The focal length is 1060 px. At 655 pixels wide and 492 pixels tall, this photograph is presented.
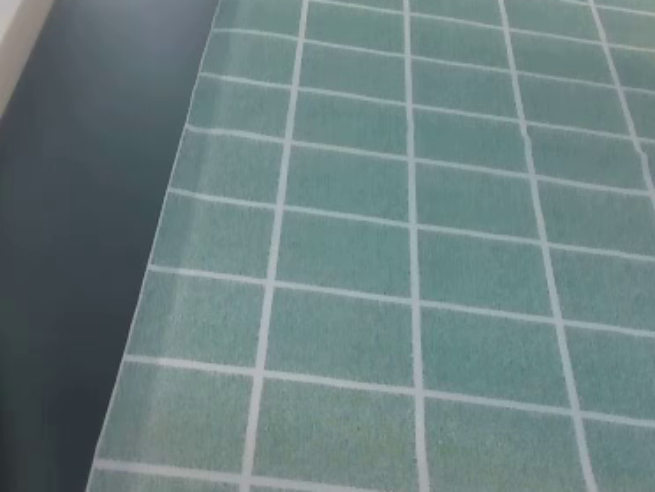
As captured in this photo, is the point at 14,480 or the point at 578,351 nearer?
the point at 578,351

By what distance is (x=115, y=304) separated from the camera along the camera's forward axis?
766 millimetres

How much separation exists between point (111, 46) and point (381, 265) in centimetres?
32.4

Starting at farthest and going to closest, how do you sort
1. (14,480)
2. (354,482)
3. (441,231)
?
(14,480) → (441,231) → (354,482)

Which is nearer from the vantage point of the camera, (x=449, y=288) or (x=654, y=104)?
(x=449, y=288)

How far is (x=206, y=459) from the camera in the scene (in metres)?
0.300

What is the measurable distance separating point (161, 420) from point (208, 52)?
0.211 m

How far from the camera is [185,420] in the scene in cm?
31.0

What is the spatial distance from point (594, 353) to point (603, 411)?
0.083ft

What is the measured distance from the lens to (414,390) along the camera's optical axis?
0.331m

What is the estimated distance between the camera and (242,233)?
1.246 feet

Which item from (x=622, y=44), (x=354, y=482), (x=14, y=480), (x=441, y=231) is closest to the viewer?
(x=354, y=482)

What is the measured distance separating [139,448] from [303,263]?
97mm

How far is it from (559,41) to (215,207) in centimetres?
22.7

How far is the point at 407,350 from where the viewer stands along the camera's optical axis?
1.128 ft

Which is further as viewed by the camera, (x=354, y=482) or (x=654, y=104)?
(x=654, y=104)

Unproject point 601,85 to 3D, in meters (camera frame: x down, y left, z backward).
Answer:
(-0.075, -0.129, -0.497)

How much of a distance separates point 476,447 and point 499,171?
147 millimetres

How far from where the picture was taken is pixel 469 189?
41.8cm

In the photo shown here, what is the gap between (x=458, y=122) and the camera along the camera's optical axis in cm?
45.6

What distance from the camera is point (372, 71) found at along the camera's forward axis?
0.480 metres

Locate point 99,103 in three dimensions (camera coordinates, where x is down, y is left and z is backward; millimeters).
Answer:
(-88, 141, -660)

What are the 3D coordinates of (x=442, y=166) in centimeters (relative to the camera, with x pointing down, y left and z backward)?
(-3.2, -4.7, -42.8)
